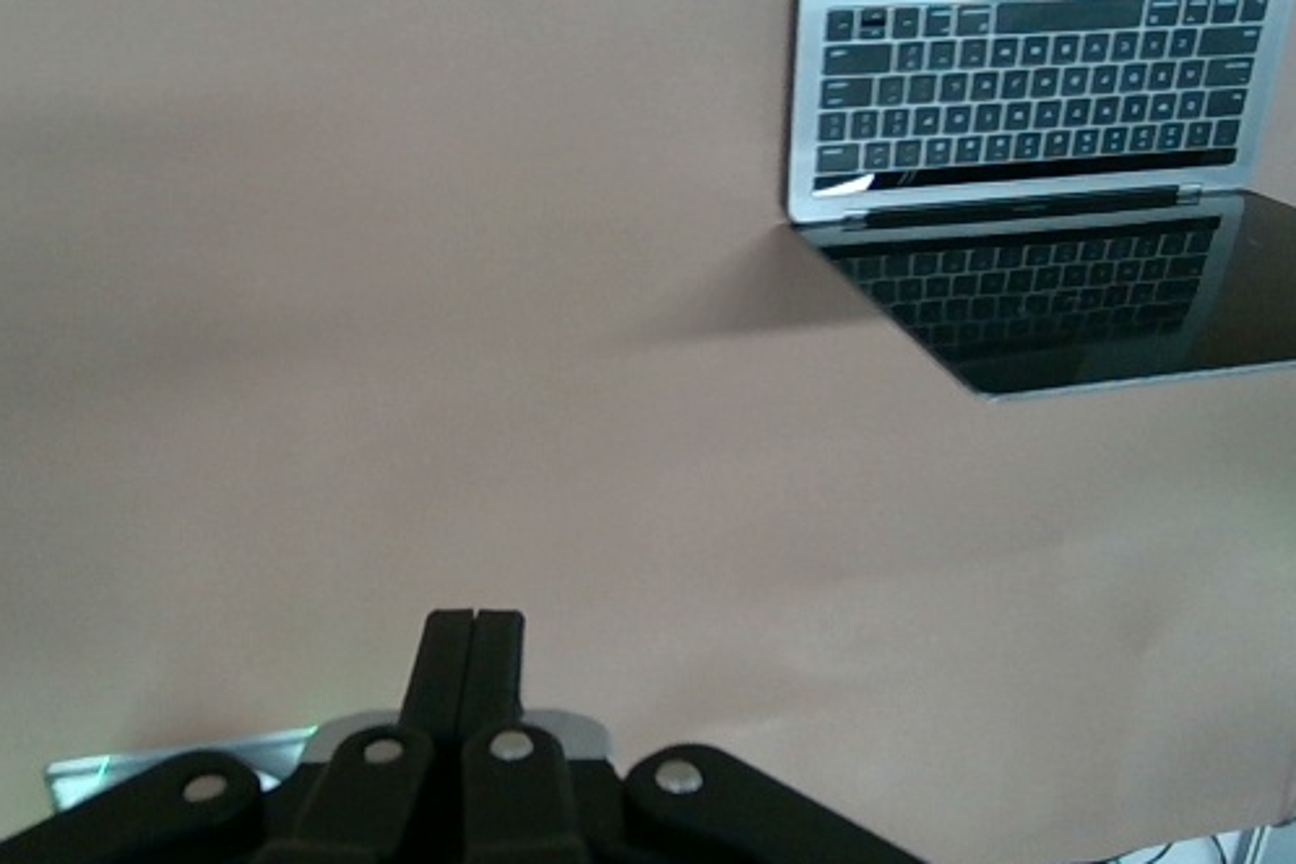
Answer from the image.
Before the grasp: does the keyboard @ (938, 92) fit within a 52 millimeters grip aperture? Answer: no
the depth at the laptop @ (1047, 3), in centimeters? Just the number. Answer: 55.6
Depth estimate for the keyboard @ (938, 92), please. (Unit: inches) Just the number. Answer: 22.2
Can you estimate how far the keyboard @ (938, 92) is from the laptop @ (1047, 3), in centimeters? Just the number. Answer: 7.6
